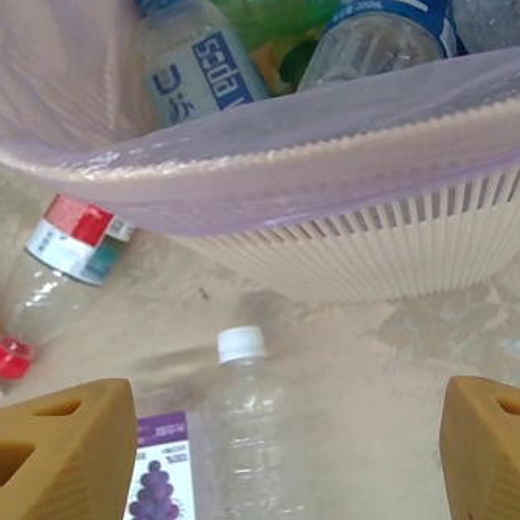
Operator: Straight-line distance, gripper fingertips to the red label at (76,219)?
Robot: ~37.1 cm
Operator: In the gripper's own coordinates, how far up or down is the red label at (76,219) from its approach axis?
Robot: 14.4 cm down
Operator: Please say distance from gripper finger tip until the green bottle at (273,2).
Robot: ~29.4 cm
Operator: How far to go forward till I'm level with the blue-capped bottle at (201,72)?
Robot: ~21.3 cm
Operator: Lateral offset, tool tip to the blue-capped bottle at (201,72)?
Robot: 4.3 cm left
